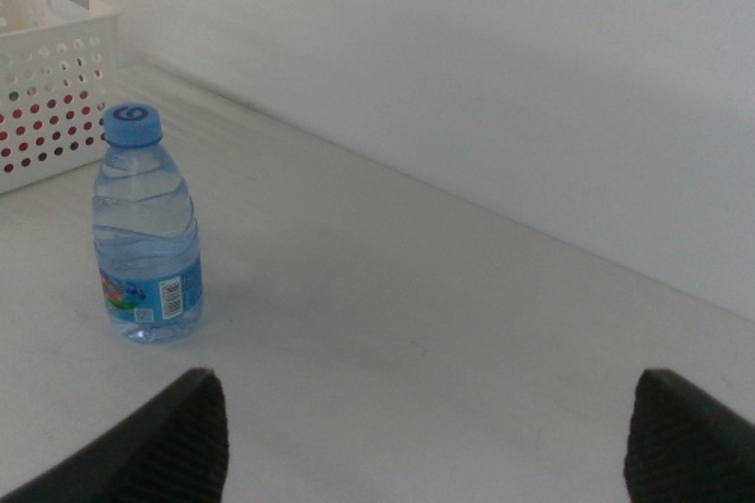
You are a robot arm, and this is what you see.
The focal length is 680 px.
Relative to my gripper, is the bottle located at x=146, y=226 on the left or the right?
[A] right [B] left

B

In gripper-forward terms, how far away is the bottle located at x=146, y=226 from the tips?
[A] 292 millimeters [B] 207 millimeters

A

